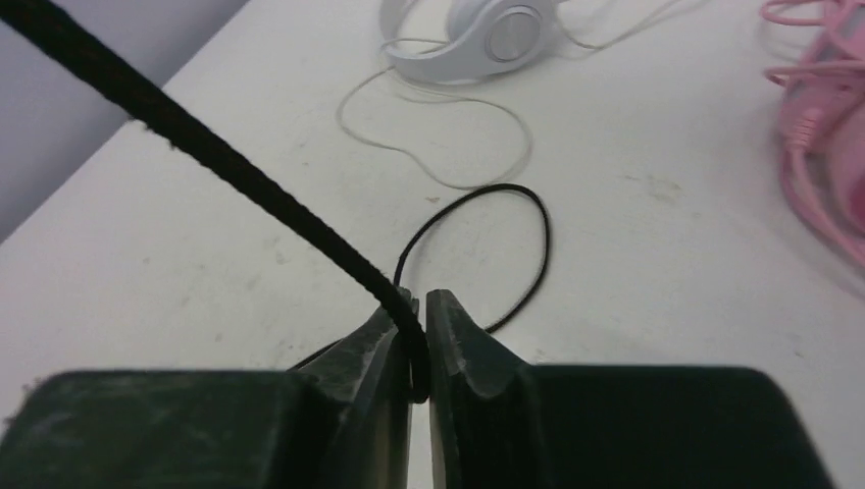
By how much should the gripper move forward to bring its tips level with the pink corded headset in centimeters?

approx. 11 cm

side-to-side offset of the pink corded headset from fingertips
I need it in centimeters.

20 cm right

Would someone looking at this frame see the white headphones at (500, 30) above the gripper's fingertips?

yes

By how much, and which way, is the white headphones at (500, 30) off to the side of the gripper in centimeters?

6 cm right

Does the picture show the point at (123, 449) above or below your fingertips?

below

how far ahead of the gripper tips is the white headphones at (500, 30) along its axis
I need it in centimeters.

approx. 27 cm

